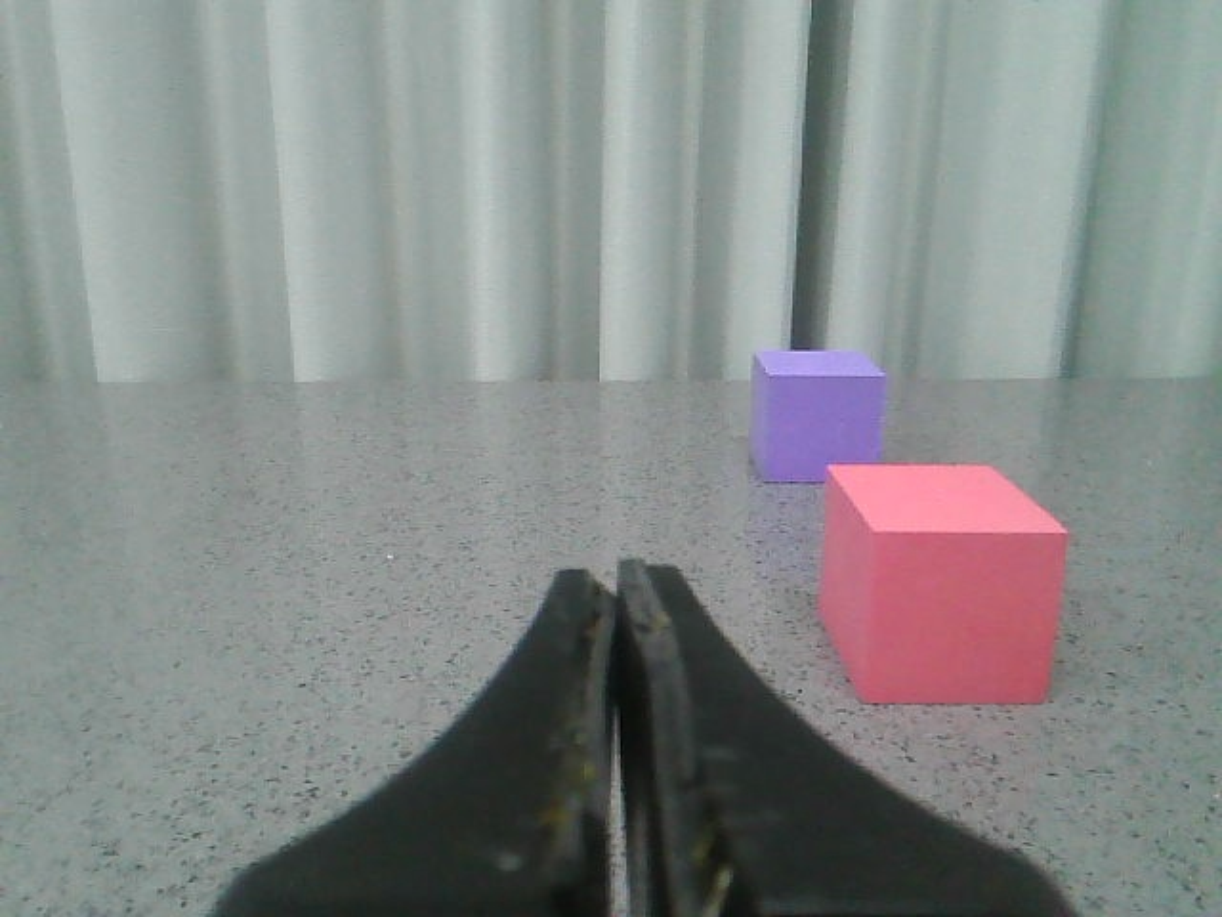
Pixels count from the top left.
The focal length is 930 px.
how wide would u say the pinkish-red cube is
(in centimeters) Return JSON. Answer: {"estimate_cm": 8.3}
